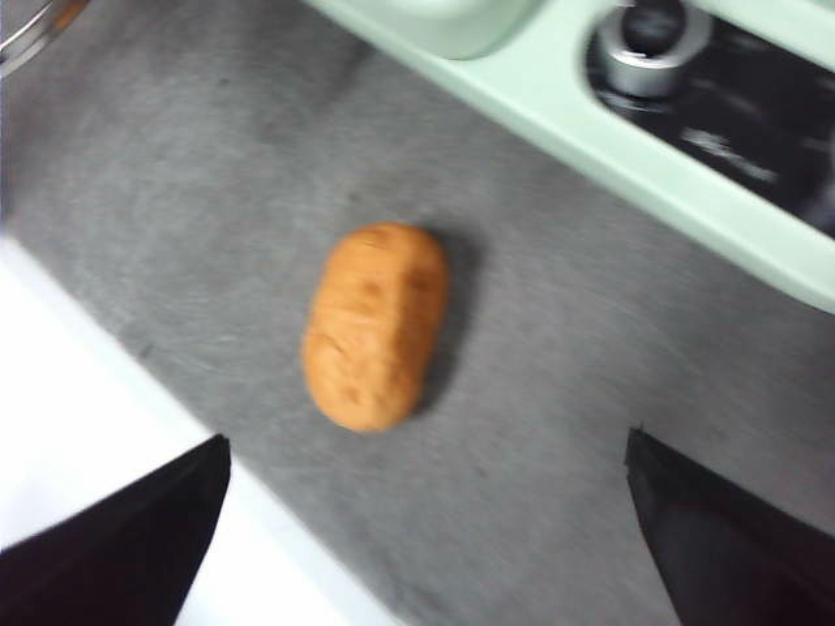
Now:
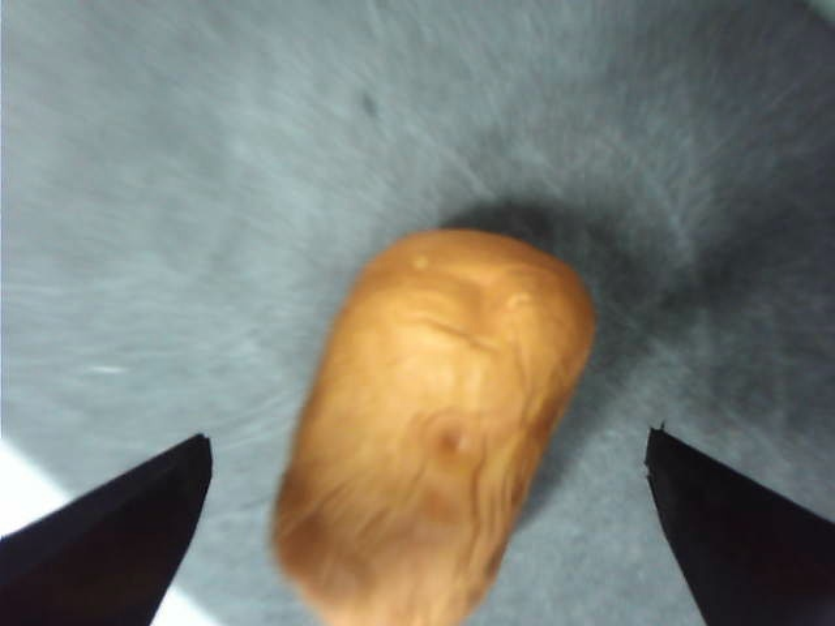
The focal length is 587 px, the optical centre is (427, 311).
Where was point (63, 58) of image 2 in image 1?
[222, 193]
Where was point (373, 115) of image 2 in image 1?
[356, 201]
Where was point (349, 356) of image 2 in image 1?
[334, 263]
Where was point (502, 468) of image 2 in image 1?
[392, 293]
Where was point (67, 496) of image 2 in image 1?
[188, 416]
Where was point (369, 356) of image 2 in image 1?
[341, 260]
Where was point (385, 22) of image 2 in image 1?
[362, 165]
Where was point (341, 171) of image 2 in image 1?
[342, 226]
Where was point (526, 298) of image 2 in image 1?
[402, 233]
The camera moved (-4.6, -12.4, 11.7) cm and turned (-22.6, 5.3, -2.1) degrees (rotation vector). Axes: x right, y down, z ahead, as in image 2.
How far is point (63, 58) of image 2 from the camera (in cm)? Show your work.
Match in image 1: (222, 193)
Lens distortion: small
Corrected for the turn = (222, 193) rotated by (22.6, -5.3, 2.1) degrees = (122, -108)
Shift in y = -108 - 58 = -166 px
Pixels from centre = -108 - 311 = -419 px
Depth = (focal length * move down - pixels from centre * move ahead) / shift = (587 * (-12.4) - (-419) * 11.7) / (-166) = (-7278.8 - (-4902.3)) / (-166) = -2376.5 / (-166) = 14.3 cm
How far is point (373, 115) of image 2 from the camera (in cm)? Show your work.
Match in image 1: (356, 201)
Lens distortion: small
Corrected for the turn = (356, 201) rotated by (22.6, -5.3, 2.1) degrees = (291, -83)
Shift in y = -83 - 115 = -198 px
Pixels from centre = -83 - 311 = -394 px
Depth = (focal length * move down - pixels from centre * move ahead) / shift = (587 * (-12.4) - (-394) * 11.7) / (-198) = (-7278.8 - (-4609.8)) / (-198) = -2669 / (-198) = 13.5 cm
